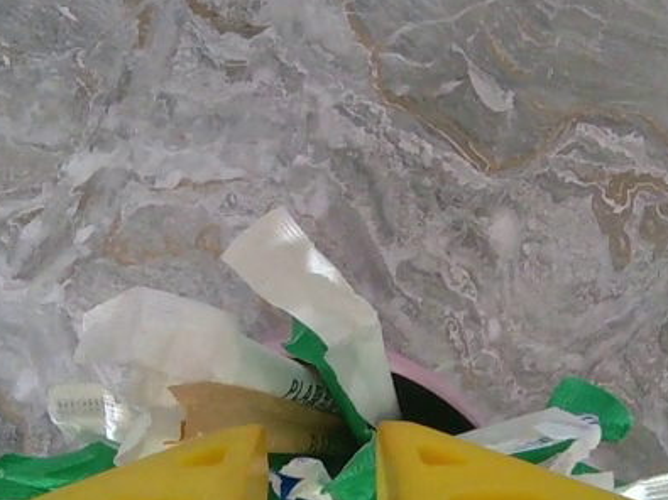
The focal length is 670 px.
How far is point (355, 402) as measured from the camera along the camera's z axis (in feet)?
0.43

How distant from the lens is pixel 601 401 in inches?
4.55

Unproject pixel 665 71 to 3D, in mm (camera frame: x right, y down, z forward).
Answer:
(166, -90, 332)

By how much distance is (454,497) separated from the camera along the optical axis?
7.1 cm

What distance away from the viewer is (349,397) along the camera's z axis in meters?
0.13

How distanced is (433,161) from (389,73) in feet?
0.16

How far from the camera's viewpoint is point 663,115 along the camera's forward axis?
330 mm

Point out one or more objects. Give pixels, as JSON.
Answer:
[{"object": "pink cup", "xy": [430, 387]}]

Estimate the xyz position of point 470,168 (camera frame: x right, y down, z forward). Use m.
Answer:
(0.067, -0.040, 0.325)

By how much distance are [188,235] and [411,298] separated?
4.37 inches

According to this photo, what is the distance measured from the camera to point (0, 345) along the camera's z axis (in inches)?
12.26

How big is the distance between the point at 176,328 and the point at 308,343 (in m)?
0.03

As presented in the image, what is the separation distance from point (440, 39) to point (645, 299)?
0.16 m

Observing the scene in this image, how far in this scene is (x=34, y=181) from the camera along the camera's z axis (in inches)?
12.49

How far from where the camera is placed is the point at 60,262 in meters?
0.32
